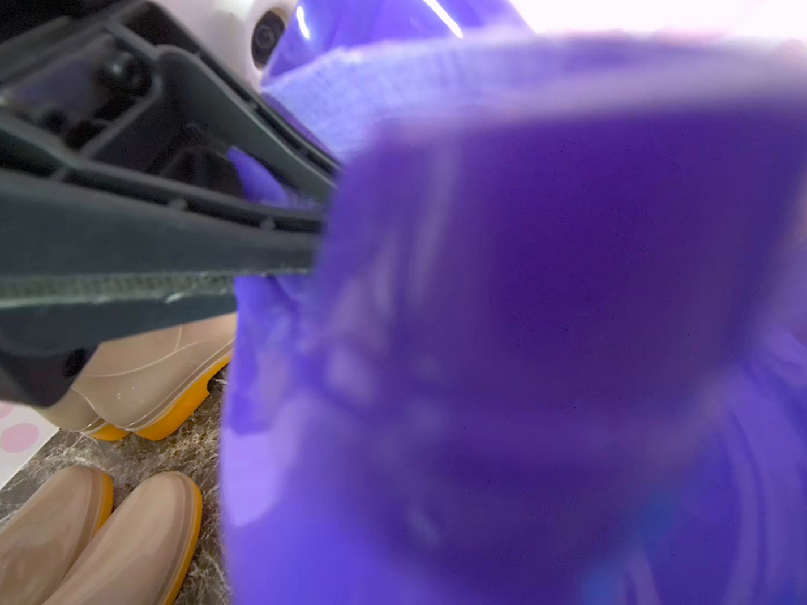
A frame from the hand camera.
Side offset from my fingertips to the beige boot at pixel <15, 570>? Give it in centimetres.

left 31.9

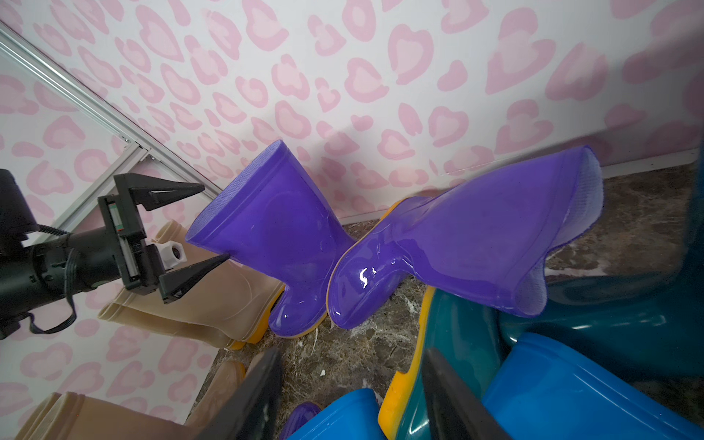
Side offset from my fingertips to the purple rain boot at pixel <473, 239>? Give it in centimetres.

right 11.7

